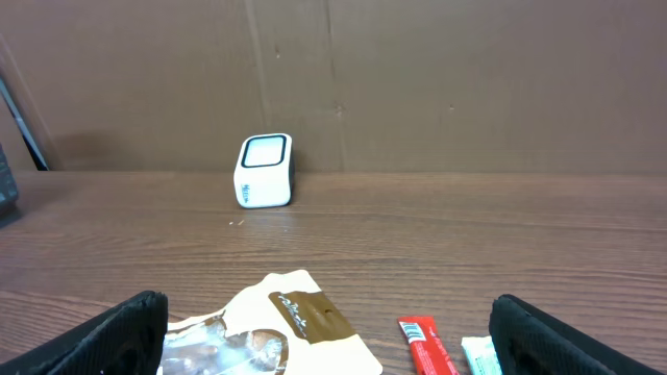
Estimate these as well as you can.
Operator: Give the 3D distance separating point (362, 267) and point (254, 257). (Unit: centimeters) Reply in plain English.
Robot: The estimated distance from point (254, 257) to point (362, 267) is 13.9 centimeters.
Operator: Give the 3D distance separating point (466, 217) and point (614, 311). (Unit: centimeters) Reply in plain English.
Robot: The estimated distance from point (614, 311) to point (466, 217) is 19.2 centimeters.
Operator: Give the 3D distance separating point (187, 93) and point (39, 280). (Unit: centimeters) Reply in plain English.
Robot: The estimated distance from point (39, 280) to point (187, 93) is 40.1 centimeters.
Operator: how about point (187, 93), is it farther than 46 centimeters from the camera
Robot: Yep
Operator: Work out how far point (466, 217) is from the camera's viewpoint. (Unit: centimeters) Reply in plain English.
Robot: In this image, the depth of point (466, 217) is roughly 46.7 centimeters.
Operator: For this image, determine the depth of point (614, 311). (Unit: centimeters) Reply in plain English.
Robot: Point (614, 311) sits 30.0 centimeters from the camera.
